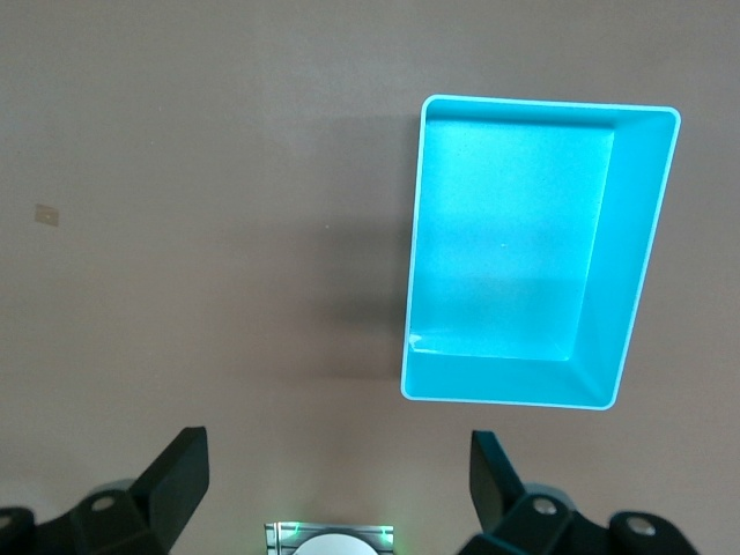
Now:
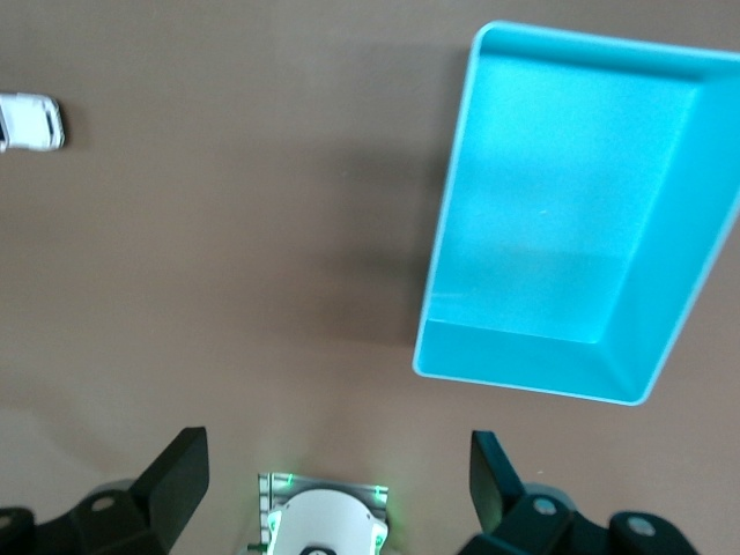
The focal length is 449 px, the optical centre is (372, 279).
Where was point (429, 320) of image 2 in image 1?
[413, 351]
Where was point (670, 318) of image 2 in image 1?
[621, 326]
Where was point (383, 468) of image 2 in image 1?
[386, 507]
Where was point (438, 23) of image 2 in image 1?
[394, 99]
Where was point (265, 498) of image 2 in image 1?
[273, 551]
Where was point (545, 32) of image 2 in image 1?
[476, 100]
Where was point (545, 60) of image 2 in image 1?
[484, 121]
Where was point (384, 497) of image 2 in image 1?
[390, 537]
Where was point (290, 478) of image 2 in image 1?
[297, 526]
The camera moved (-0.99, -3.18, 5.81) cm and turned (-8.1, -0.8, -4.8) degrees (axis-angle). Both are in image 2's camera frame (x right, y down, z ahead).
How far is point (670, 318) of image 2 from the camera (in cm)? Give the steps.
Match in image 1: (621, 326)
Lens distortion: small
Corrected for the turn = (621, 326) rotated by (8.1, 0.8, 4.8) degrees = (625, 283)
Parallax in x = 625 − 670 = -45 px
Pixels from centre = 625 − 372 = 253 px
Depth = (focal length × move right − pixels from centre × move ahead) ÷ parallax = (449 × (-0.99) − 253 × 5.81) ÷ (-45) = (-444.51 − 1469.93) ÷ (-45) = -1914.44 ÷ (-45) = 42.5 cm
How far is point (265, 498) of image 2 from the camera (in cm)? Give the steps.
Match in image 1: (273, 551)
Lens distortion: small
Corrected for the turn = (273, 551) rotated by (8.1, 0.8, 4.8) degrees = (268, 462)
Parallax in y = 462 − 498 = -36 px
Pixels from centre = 462 − 279 = 183 px
Depth = (focal length × move down − pixels from centre × move ahead) ÷ parallax = (449 × (-3.18) − 183 × 5.81) ÷ (-36) = (-1427.82 − 1063.23) ÷ (-36) = -2491.05 ÷ (-36) = 69.2 cm
